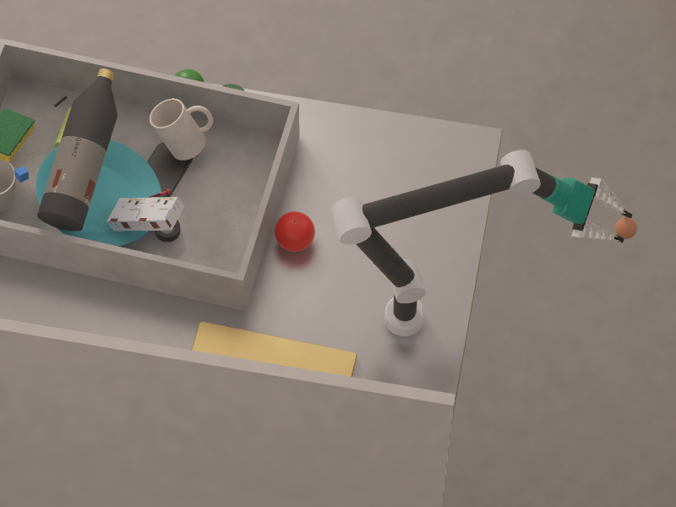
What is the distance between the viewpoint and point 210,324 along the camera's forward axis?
13.542ft

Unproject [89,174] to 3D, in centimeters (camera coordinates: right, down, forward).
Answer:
(-46.2, -14.7, 411.1)

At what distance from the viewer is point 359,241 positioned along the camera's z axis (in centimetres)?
377.6

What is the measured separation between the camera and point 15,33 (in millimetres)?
5458

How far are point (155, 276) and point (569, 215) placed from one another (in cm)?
78.4

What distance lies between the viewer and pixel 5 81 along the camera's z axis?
4364mm

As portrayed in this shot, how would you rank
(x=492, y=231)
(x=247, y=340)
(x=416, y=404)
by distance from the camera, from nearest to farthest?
(x=416, y=404) → (x=247, y=340) → (x=492, y=231)

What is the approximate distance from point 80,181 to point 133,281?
0.219 meters

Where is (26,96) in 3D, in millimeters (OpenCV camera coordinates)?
(-616, -310, 4383)

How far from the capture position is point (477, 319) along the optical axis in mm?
5077

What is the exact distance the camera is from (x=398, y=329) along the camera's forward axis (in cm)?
410.8

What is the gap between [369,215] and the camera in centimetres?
376.0

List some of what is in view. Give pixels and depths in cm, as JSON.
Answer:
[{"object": "bottle", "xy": [80, 156], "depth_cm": 410.8}, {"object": "sponge", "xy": [13, 133], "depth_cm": 422.5}]

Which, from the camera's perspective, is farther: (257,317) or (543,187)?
(257,317)

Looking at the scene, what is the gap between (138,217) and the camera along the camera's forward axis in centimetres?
414.7

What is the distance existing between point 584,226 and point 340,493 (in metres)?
0.652

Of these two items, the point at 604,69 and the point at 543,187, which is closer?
the point at 543,187

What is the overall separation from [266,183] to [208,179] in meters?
0.113
